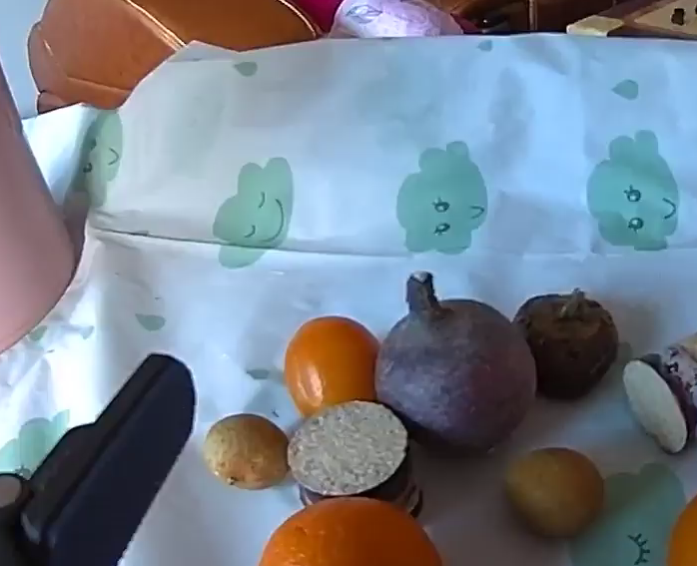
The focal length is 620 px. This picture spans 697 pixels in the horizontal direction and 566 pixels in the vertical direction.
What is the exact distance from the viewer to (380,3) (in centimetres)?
128.0

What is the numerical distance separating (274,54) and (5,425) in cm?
25.0

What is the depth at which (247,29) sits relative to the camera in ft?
3.56

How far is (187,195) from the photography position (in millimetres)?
331

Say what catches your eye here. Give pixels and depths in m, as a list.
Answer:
- fruits (453,382): 0.168 m

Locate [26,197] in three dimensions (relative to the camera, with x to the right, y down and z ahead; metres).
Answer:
(-0.170, -0.038, 0.287)

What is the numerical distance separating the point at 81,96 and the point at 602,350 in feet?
5.31

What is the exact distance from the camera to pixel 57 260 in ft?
1.01

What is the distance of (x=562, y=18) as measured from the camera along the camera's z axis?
2.17m

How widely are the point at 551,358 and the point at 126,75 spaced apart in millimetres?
1277

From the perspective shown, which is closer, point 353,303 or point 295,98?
point 353,303

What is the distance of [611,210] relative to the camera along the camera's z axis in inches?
10.55

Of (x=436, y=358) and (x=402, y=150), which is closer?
(x=436, y=358)

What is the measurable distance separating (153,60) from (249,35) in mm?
211

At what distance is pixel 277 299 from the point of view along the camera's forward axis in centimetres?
27.1

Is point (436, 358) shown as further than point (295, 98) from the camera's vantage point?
No

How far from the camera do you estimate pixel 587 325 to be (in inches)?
7.78

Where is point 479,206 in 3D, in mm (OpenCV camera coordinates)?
(63, -37, 288)
